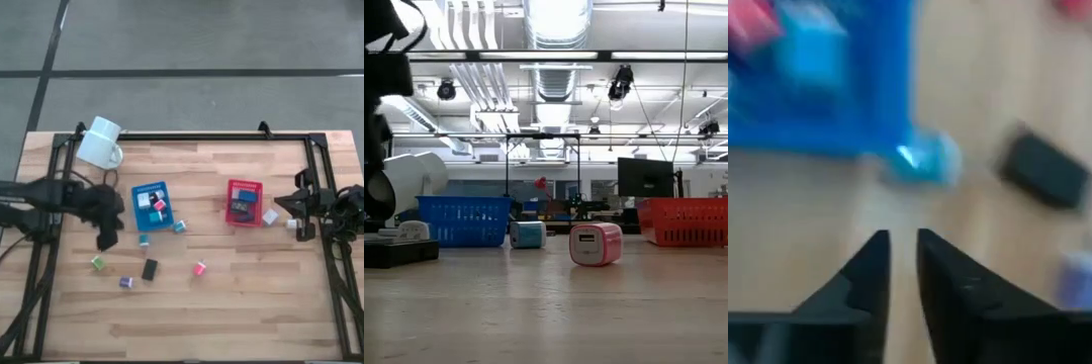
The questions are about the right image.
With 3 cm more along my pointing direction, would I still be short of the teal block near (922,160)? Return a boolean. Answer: True
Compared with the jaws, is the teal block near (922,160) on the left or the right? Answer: Right
